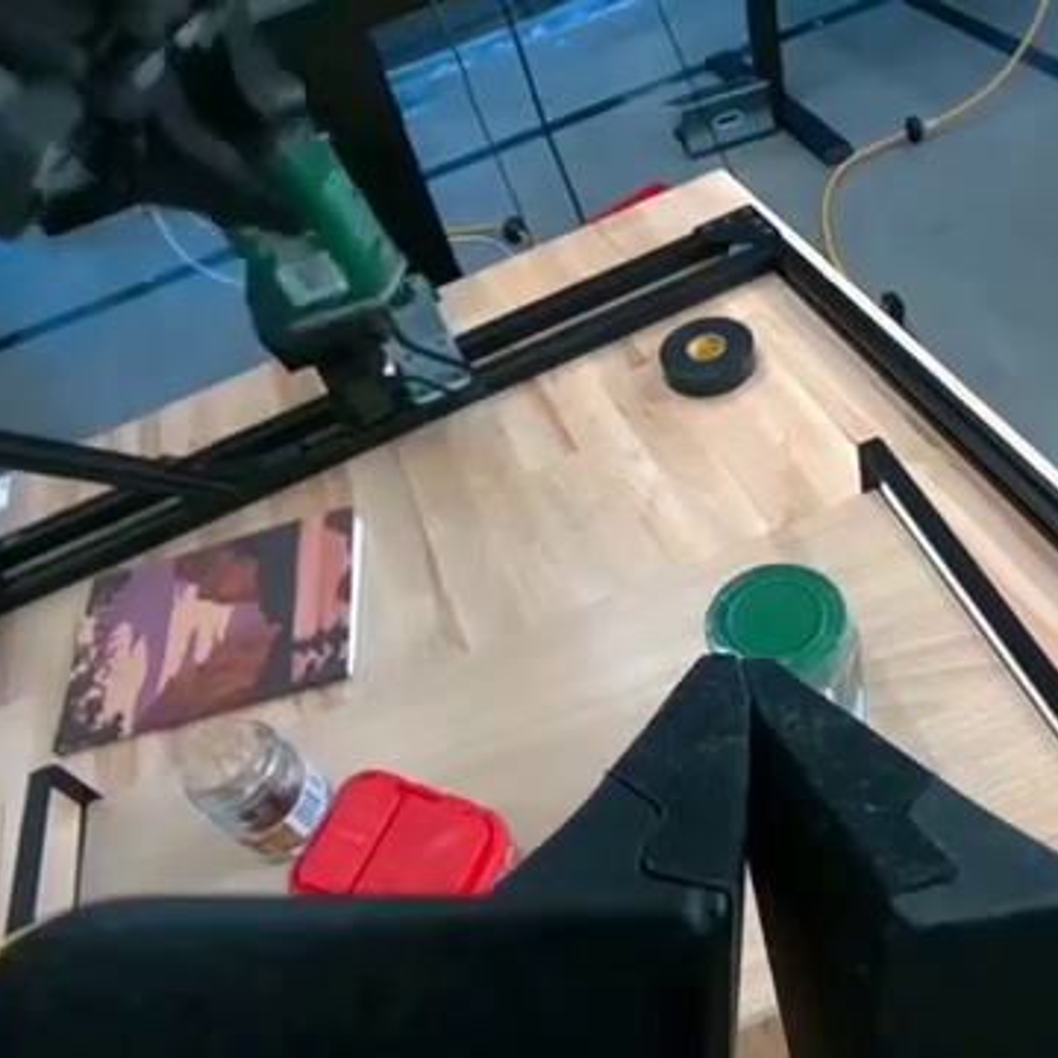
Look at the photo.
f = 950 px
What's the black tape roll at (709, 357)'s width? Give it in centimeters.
7.4 cm

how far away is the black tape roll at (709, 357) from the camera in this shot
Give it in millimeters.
761 mm

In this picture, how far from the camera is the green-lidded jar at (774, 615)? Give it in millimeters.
298 mm

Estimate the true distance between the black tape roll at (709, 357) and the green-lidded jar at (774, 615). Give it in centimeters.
49.2 cm

